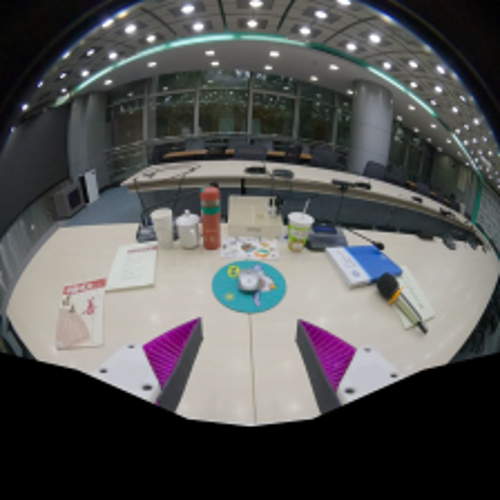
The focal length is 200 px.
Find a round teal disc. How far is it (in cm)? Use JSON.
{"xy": [224, 284], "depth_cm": 57.2}
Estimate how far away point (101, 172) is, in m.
3.632
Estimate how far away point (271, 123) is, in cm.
443.5
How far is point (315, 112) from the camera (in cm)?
427.6
